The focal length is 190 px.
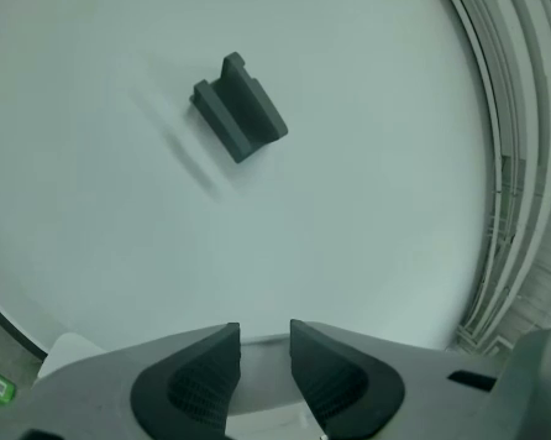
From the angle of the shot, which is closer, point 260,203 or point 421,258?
point 260,203

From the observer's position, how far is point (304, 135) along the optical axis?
0.420m

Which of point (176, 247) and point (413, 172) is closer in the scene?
point (176, 247)

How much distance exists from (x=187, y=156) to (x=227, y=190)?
0.111 meters

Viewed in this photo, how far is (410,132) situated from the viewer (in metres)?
0.542

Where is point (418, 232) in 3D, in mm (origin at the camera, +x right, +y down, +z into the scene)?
(616, 47, 706)

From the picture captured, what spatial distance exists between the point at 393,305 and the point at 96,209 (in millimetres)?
1194

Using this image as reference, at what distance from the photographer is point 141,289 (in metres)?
0.370

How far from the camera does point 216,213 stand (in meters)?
0.396

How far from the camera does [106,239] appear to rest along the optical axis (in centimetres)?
31.5

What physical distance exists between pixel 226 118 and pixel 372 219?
20.14 inches

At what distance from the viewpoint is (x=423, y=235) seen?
2.394 feet

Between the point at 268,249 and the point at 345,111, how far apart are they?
406mm

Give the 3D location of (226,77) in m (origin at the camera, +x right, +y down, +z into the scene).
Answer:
(-0.085, -0.266, 0.294)

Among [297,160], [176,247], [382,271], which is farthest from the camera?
[382,271]

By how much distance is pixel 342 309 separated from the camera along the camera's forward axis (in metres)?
0.653

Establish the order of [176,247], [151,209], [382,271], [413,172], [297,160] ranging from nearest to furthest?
[151,209], [176,247], [297,160], [413,172], [382,271]

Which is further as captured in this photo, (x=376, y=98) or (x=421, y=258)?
(x=421, y=258)

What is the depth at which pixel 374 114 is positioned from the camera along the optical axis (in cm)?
47.3

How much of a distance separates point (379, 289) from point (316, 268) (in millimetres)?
390

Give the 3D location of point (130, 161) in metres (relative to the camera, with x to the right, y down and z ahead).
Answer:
(-0.285, -0.122, 0.303)

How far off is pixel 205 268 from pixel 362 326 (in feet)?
2.525

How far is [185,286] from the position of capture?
410 mm
